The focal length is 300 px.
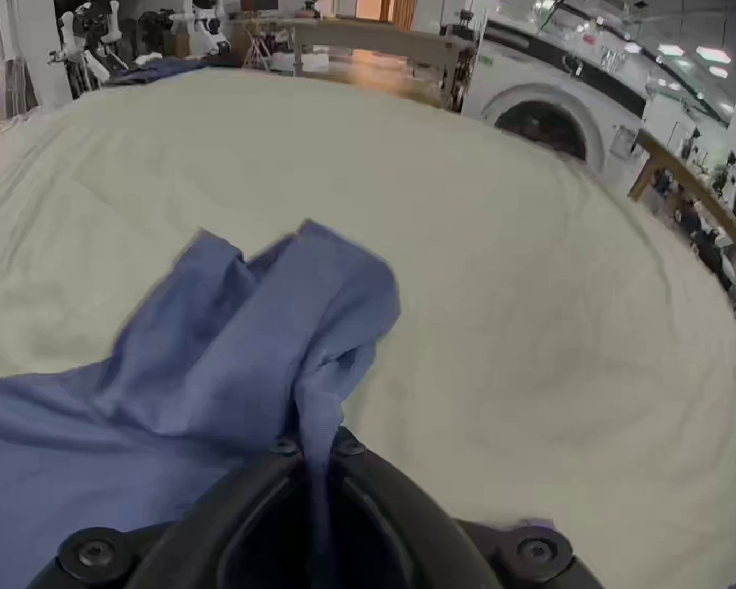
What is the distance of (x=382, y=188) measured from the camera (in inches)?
11.32

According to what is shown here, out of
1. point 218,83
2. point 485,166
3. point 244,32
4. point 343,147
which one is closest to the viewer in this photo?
point 343,147

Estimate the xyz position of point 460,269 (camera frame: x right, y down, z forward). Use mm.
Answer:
(71, -19, 229)

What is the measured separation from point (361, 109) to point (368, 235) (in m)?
0.369

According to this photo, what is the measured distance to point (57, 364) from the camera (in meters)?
0.113

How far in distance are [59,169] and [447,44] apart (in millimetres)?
1148

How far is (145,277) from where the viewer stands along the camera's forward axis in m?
0.170

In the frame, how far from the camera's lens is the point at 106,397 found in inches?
5.47

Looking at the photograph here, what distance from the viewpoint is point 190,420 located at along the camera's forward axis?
0.149 m

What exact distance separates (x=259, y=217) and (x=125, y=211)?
13.4cm

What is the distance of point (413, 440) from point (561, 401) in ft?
0.359

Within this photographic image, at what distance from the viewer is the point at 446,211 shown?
0.923 feet

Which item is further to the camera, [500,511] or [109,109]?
[109,109]

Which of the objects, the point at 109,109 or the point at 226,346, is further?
the point at 109,109

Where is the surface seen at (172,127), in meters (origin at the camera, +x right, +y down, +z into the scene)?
(-0.277, -0.252, 0.342)

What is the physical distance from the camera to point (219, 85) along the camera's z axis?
543 mm

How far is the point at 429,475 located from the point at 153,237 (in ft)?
0.814

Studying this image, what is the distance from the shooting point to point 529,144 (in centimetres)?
55.9

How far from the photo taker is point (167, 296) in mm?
186

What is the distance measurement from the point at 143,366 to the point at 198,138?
1.024ft

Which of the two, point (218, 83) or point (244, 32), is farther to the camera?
point (244, 32)

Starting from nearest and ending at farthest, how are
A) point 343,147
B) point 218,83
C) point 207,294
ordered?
1. point 207,294
2. point 343,147
3. point 218,83

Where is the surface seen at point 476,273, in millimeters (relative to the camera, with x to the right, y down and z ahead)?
(84, -16, 230)
